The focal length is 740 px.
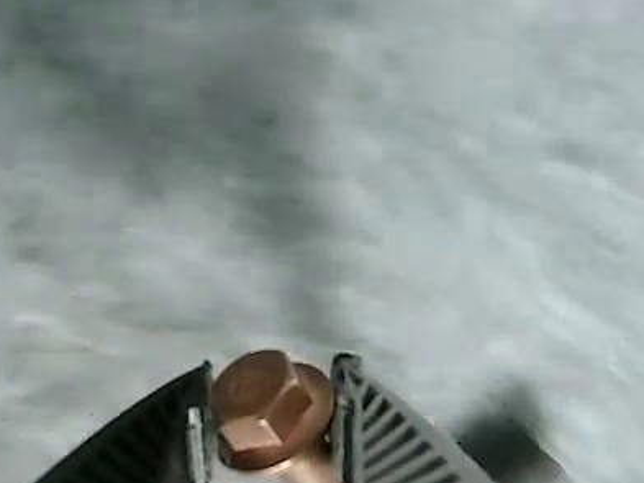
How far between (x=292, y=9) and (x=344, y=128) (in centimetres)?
2.6

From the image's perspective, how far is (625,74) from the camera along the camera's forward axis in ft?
0.545

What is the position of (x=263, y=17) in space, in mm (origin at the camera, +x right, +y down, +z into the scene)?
(-12, -44, 148)

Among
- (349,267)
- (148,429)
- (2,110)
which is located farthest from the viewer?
(349,267)

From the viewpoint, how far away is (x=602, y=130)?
6.62 inches

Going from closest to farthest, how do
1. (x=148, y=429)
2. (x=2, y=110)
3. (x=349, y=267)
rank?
(x=148, y=429), (x=2, y=110), (x=349, y=267)

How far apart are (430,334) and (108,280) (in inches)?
2.89

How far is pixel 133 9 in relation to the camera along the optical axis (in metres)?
0.143

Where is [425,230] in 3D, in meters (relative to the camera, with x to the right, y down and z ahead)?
(0.022, -0.002, 0.165)

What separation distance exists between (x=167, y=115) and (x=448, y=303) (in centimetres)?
7.5

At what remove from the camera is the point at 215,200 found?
15.4 centimetres

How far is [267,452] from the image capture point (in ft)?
0.390

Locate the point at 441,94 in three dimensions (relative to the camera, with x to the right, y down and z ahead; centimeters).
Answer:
(2.5, -3.0, 15.9)

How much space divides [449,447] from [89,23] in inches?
4.00

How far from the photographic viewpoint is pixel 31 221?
0.148m

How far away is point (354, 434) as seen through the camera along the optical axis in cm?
11.1

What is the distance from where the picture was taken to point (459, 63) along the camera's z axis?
0.158 meters

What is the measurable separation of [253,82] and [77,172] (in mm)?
40

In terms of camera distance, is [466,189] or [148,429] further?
[466,189]

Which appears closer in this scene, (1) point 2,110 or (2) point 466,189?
(1) point 2,110

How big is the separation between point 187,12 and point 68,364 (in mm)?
78

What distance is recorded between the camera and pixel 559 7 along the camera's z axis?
160 millimetres
